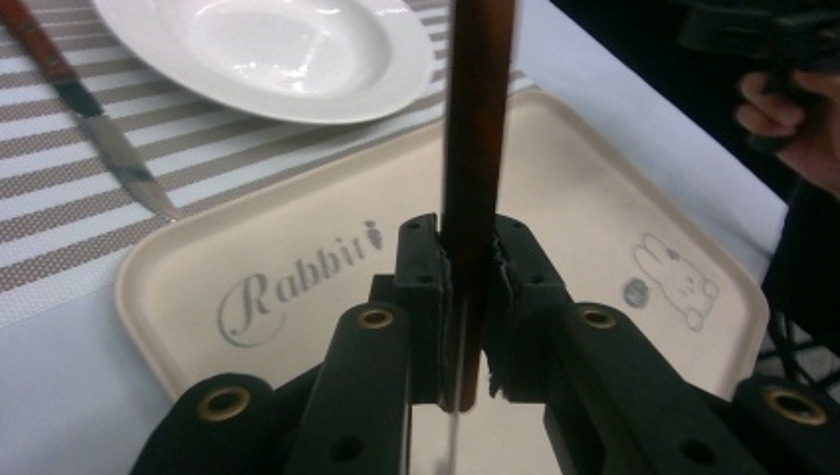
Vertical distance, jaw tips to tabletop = 4.5 in
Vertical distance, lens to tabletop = 7.9 in
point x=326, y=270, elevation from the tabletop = 0.0 in
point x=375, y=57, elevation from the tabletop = 0.7 in
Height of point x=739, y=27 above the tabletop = 5.7 in
